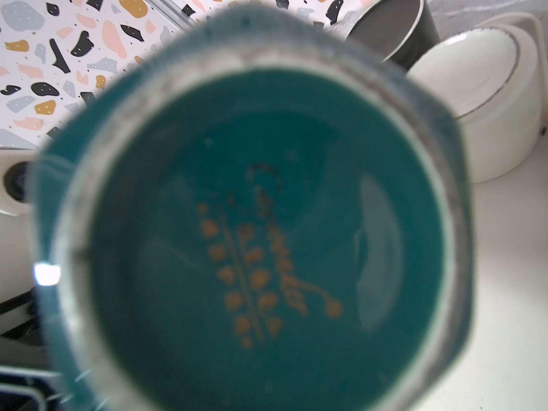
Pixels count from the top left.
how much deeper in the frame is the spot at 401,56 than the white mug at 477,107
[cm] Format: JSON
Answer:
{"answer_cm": 4.4}
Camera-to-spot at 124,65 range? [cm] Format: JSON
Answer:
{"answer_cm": 60.6}
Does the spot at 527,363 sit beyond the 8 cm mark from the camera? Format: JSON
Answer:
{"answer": true}
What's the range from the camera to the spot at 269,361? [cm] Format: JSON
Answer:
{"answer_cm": 7.4}
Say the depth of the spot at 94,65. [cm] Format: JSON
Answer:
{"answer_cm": 57.6}
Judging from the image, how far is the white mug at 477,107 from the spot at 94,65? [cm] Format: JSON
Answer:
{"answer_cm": 75.6}
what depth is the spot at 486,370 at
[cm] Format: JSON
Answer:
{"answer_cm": 15.3}
